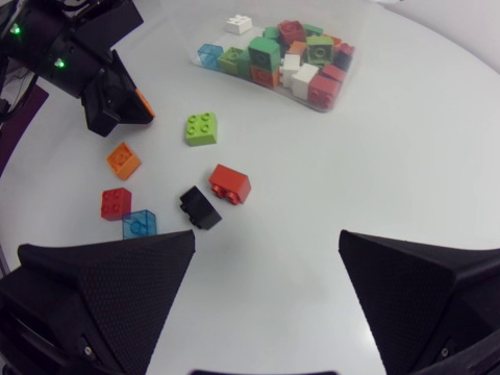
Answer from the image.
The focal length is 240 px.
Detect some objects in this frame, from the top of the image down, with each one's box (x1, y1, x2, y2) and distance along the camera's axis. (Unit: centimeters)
- clear plastic container: [161, 0, 371, 111]; 20.1 cm
- white toy brick: [226, 15, 252, 34]; 20.7 cm
- red toy brick: [278, 21, 306, 46]; 18.6 cm
- green toy brick: [302, 24, 323, 36]; 17.3 cm
- green toy brick: [262, 27, 279, 41]; 20.0 cm
- green toy brick: [248, 36, 280, 71]; 23.2 cm
- green toy brick: [306, 36, 333, 65]; 18.9 cm
- transparent blue toy brick: [198, 44, 223, 70]; 28.2 cm
- green toy brick: [217, 47, 244, 75]; 28.2 cm
- green toy brick: [238, 50, 251, 80]; 28.1 cm
- white toy brick: [280, 54, 301, 88]; 22.7 cm
- white toy brick: [292, 64, 319, 101]; 24.1 cm
- red toy brick: [320, 64, 346, 82]; 20.8 cm
- orange toy brick: [251, 65, 279, 88]; 27.3 cm
- red toy brick: [308, 75, 341, 108]; 23.9 cm
- green toy brick: [185, 113, 217, 146]; 24.7 cm
- orange toy brick: [106, 142, 141, 180]; 23.5 cm
- red toy brick: [208, 165, 251, 205]; 20.6 cm
- red toy brick: [101, 188, 131, 221]; 21.6 cm
- transparent blue toy brick: [122, 210, 156, 240]; 20.6 cm

